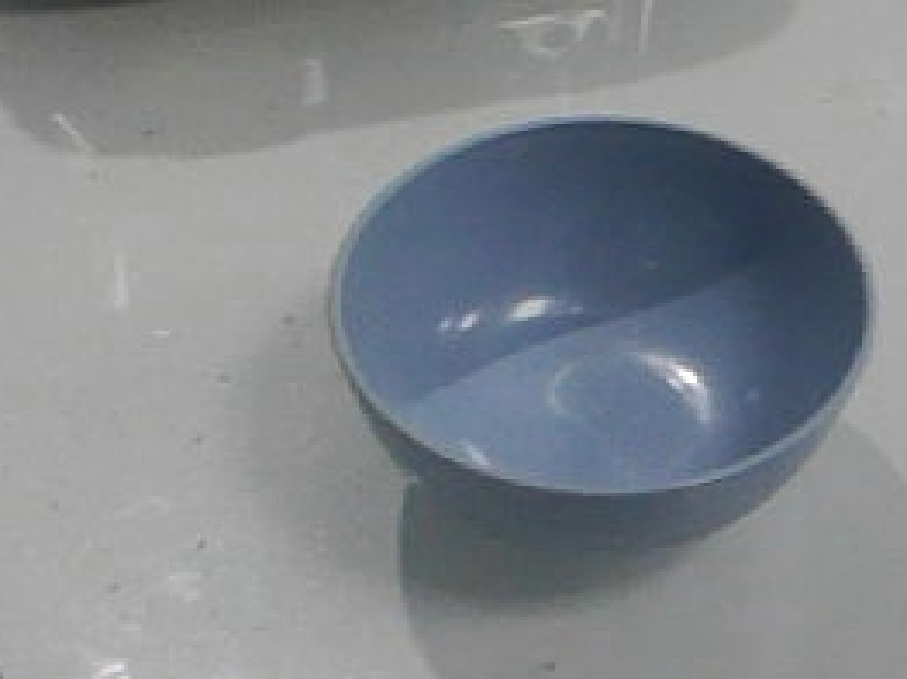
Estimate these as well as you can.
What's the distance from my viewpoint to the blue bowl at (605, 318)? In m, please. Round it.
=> 0.48 metres or so.
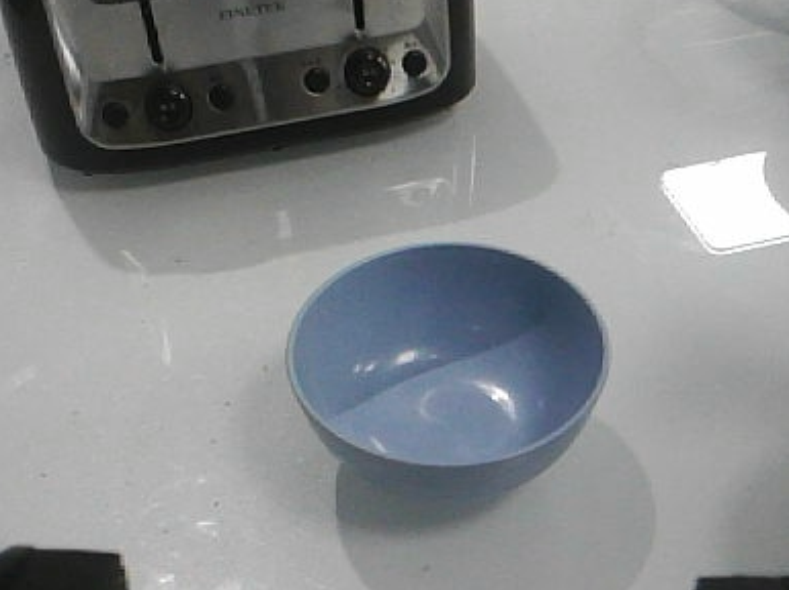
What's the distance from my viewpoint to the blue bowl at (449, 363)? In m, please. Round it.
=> 0.48 metres or so.
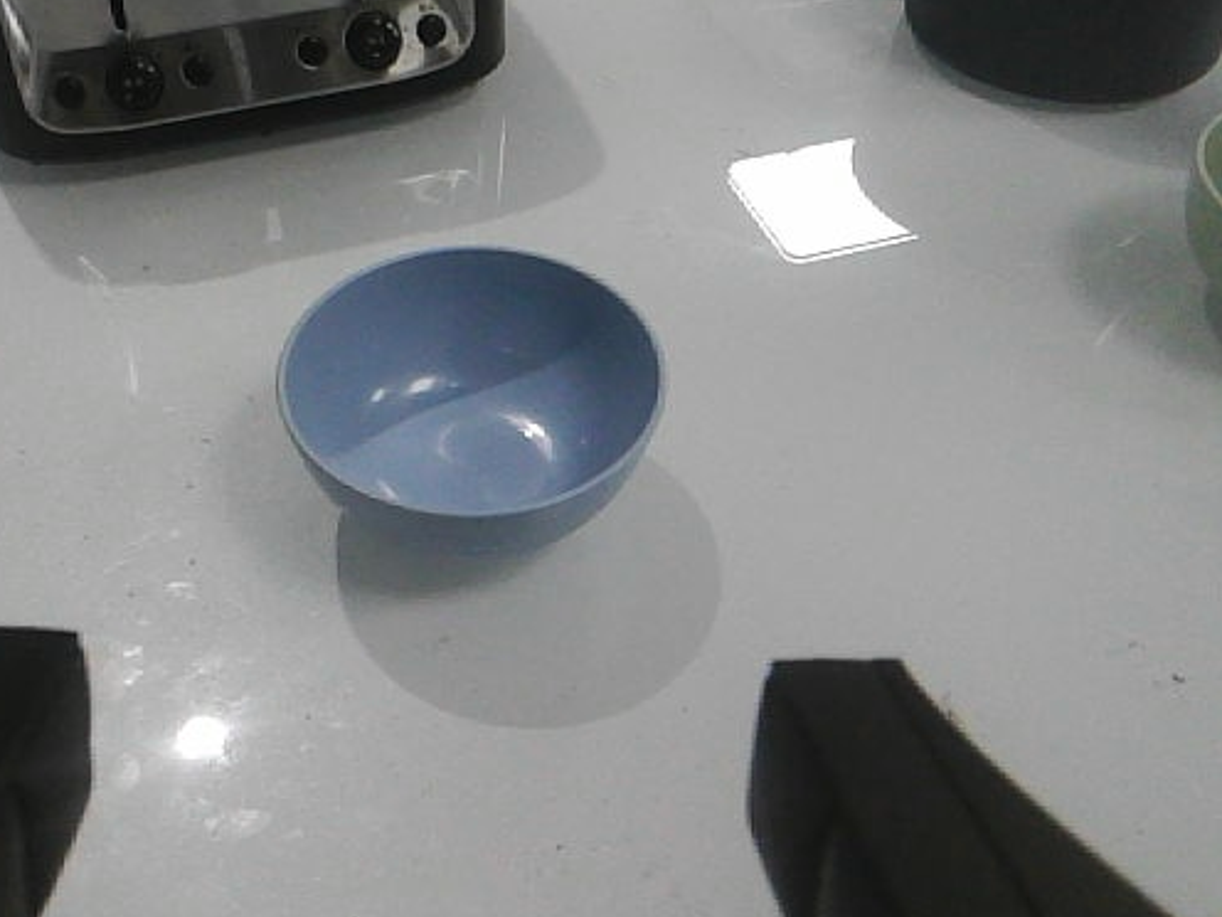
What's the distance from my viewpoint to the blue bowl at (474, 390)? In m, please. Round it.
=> 0.48 metres or so.
